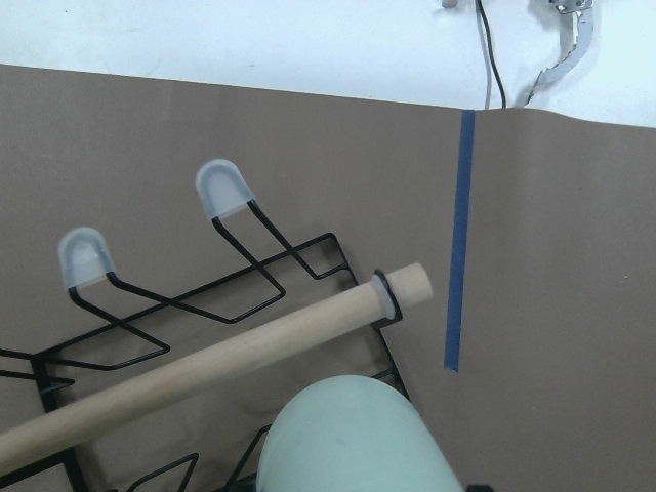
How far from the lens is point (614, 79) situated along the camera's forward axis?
47.5cm

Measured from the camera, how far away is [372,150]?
36.4cm

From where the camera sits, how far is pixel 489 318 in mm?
339

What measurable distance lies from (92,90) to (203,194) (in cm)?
24.8

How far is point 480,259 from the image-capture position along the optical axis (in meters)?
0.347

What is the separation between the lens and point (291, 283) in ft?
1.135

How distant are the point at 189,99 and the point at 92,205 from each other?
110 mm

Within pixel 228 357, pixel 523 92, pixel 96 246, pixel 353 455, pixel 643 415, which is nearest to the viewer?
pixel 353 455

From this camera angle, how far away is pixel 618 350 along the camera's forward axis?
333 millimetres

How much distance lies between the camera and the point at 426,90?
48.0cm

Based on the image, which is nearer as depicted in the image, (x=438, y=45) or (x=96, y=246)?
(x=96, y=246)

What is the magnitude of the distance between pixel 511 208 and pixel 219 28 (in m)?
0.351

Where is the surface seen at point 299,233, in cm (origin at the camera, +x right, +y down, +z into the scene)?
(-2.1, -1.2, 35.5)

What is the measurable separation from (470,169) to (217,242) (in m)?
0.197

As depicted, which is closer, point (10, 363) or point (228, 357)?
point (228, 357)

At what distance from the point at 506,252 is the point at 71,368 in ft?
1.057

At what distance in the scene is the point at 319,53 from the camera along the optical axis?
1.607 ft

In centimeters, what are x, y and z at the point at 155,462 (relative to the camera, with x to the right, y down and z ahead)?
(-11.8, 14.5, 32.3)

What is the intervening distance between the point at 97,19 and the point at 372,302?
1.645 feet

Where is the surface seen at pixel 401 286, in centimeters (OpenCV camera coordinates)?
(2.5, 1.3, 16.5)

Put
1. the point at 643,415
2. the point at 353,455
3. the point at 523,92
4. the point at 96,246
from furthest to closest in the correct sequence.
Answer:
1. the point at 523,92
2. the point at 643,415
3. the point at 96,246
4. the point at 353,455

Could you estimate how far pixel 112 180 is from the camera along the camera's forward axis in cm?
36.4

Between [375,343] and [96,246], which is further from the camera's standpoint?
[375,343]
